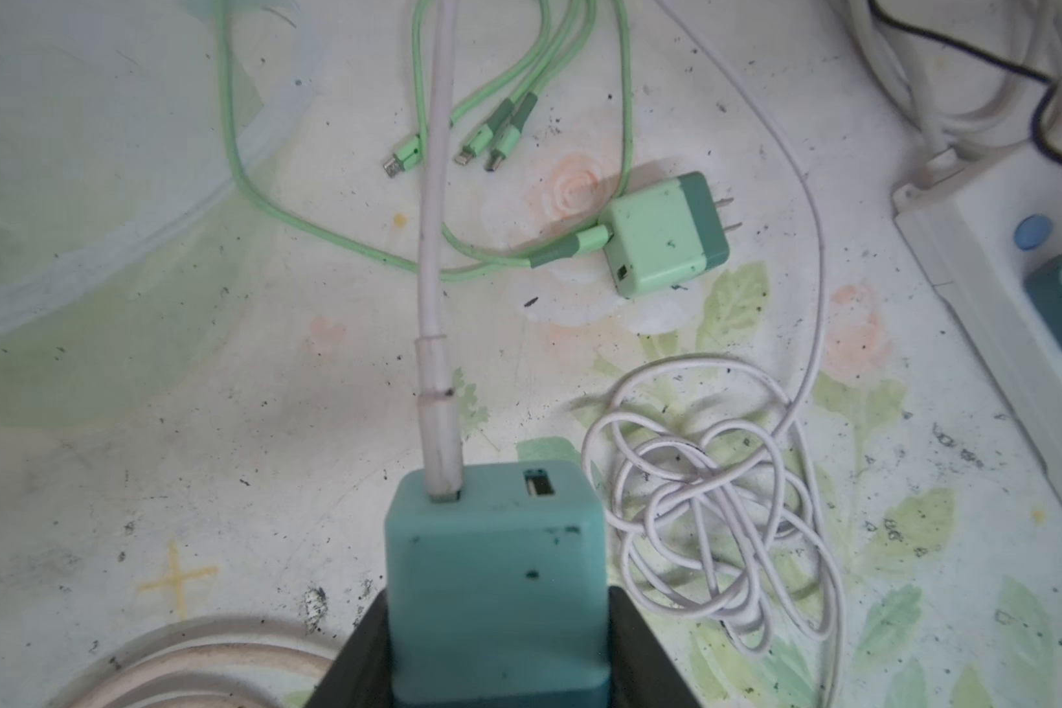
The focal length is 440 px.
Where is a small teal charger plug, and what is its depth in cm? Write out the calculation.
Position in the image: (499, 590)
Endpoints: (389, 613), (607, 601)
Size in the image = √((607 − 389)² + (613 − 601)²) = 218 px
Actual size ≈ 3.9 cm
Depth = focal length × actual size / size in the image = 440 × 3.9 / 218 = 7.9 cm
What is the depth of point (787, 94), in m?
0.227
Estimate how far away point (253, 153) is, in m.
0.204
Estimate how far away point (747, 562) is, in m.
0.191
